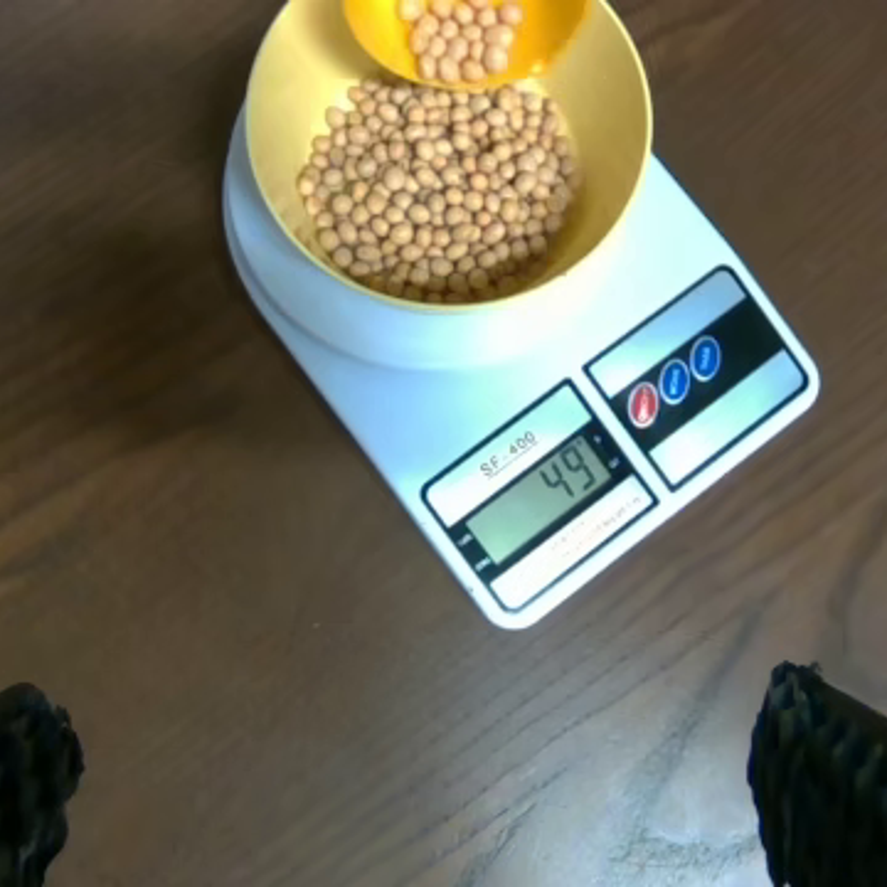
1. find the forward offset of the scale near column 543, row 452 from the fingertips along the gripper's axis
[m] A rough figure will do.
0.18 metres
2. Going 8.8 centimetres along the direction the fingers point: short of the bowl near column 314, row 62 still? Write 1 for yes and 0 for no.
1
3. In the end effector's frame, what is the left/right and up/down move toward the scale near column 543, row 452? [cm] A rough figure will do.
right: 5 centimetres, down: 5 centimetres
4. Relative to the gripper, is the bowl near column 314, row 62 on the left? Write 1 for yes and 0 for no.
1
